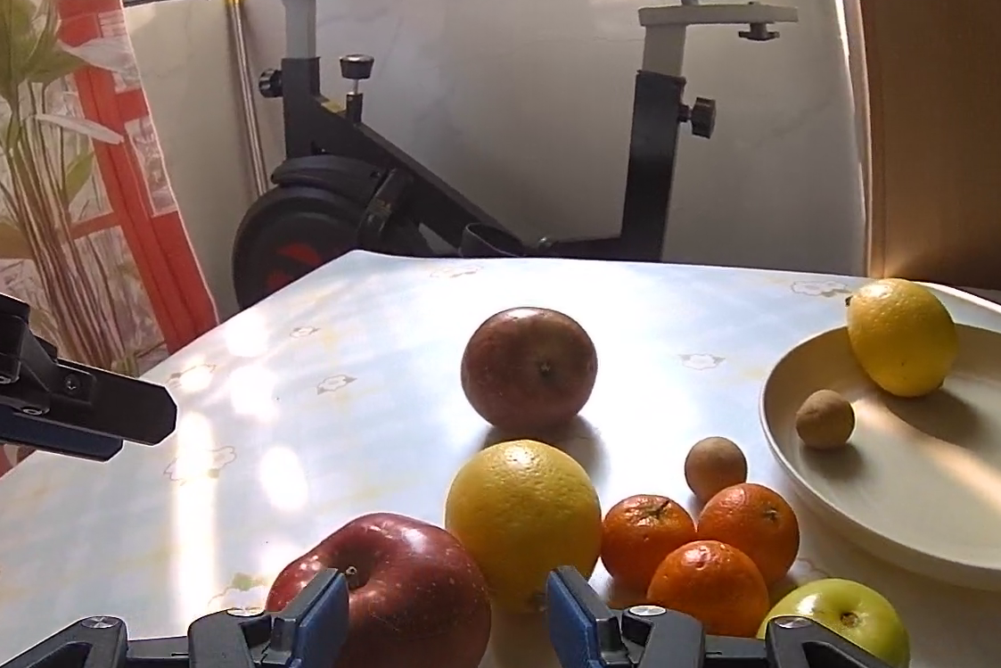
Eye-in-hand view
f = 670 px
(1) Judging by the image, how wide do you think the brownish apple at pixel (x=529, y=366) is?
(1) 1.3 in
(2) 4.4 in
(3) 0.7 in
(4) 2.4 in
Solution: (4)
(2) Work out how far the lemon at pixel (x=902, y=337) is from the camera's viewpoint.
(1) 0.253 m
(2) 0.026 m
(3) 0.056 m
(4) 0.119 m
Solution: (1)
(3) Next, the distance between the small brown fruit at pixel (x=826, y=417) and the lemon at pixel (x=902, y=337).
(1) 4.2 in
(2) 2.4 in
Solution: (2)
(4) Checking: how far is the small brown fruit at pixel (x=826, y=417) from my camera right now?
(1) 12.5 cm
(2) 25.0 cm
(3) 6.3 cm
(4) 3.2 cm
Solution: (2)
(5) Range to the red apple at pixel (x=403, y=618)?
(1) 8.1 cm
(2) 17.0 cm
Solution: (2)
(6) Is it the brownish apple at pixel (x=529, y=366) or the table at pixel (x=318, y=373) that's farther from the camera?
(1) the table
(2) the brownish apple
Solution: (1)
